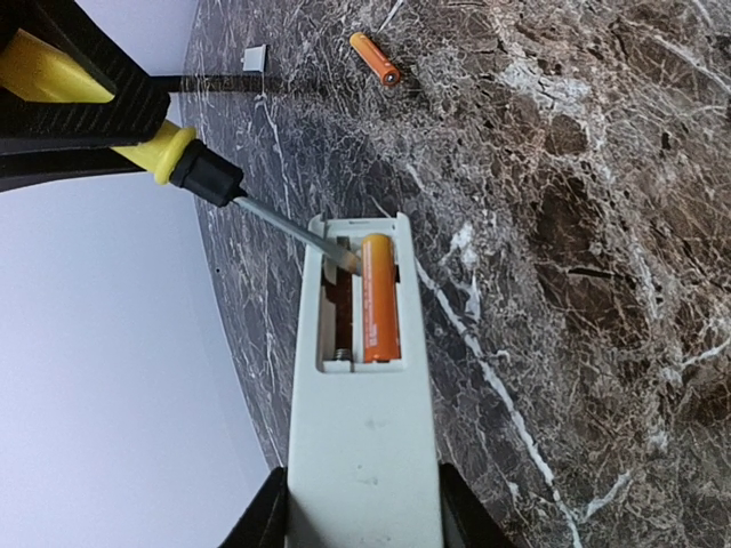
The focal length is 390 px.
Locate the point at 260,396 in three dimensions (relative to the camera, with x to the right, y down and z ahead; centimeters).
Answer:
(-12.5, 16.0, 49.2)

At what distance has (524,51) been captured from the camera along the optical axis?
124 millimetres

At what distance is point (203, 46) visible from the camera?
19.98 inches

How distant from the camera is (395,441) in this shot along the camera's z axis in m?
0.09

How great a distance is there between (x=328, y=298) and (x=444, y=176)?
9.1cm

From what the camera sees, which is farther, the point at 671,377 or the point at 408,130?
the point at 408,130

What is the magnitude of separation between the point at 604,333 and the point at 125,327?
0.64 m

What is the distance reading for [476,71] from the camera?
0.14 m

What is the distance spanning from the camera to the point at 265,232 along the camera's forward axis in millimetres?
374

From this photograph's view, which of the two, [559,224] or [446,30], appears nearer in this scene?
[559,224]

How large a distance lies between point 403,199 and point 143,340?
0.54 m

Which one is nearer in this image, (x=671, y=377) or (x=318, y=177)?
(x=671, y=377)

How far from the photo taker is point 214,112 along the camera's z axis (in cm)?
48.3

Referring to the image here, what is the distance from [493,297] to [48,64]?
183mm

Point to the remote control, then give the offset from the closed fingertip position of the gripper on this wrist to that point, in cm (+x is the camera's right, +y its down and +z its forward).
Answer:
[360, 457], offset (-0.1, -1.2, -0.9)

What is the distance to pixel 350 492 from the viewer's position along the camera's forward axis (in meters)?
0.08

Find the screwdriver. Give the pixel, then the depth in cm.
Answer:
[171, 154], 9.6 cm

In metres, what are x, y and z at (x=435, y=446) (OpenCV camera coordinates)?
(0.019, 0.040, 0.085)

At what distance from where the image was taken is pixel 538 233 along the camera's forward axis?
13.8 cm
